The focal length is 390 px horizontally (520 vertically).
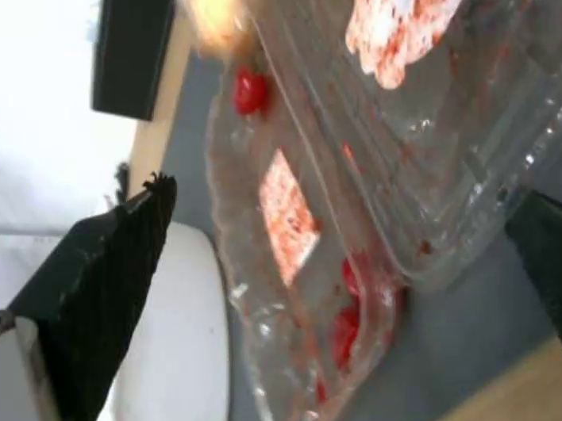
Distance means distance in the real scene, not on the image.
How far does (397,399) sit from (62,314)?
14.2 cm

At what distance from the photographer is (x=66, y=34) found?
2.288 ft

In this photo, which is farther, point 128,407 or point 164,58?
point 164,58

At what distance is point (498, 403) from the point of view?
13.2 centimetres

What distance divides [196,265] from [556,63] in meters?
0.275

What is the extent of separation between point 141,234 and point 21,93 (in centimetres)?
79.9

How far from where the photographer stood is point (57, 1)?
0.660 m

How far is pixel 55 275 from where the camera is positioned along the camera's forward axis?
84 millimetres

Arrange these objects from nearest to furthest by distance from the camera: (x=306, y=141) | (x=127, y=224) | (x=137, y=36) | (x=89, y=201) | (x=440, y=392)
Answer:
(x=127, y=224) < (x=440, y=392) < (x=306, y=141) < (x=137, y=36) < (x=89, y=201)

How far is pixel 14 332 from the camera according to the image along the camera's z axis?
7.2cm

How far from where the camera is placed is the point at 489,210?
13.6 cm

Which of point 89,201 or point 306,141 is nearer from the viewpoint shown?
point 306,141

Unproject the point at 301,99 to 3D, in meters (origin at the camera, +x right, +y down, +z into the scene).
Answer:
(0.012, -0.051, 0.232)

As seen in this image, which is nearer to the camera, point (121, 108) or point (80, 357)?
point (80, 357)

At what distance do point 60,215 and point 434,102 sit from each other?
1007mm

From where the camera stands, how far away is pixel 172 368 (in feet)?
0.903

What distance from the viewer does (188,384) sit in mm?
284

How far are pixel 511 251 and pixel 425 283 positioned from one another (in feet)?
0.125

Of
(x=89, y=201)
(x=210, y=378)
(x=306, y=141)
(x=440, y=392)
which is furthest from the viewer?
(x=89, y=201)

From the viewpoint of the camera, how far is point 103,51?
0.587m

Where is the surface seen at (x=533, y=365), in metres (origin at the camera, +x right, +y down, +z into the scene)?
(0.083, 0.038, 0.122)

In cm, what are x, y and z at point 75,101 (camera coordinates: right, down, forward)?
(-40.7, -16.3, 78.4)

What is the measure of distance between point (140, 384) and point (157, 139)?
1.360ft
